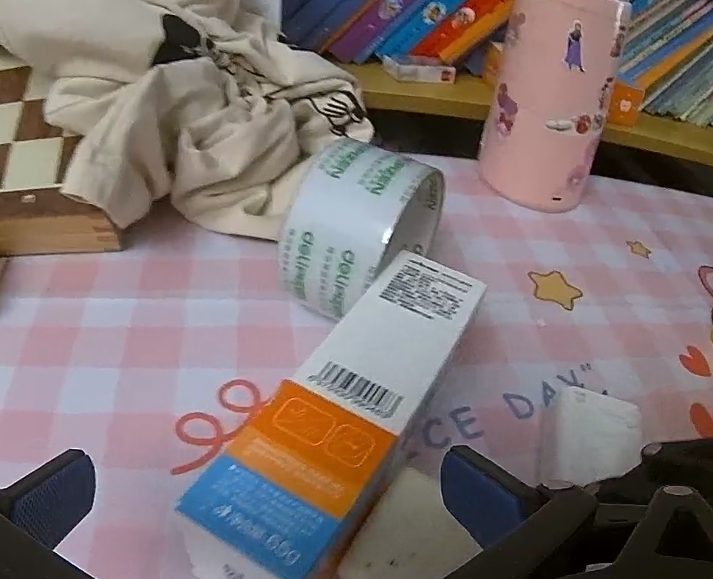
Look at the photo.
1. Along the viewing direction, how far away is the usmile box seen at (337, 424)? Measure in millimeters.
166
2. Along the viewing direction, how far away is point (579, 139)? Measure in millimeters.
359
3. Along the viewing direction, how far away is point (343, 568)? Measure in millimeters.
164
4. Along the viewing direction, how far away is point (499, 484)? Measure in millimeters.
113
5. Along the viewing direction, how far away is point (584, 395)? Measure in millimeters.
226
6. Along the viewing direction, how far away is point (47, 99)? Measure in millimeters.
248
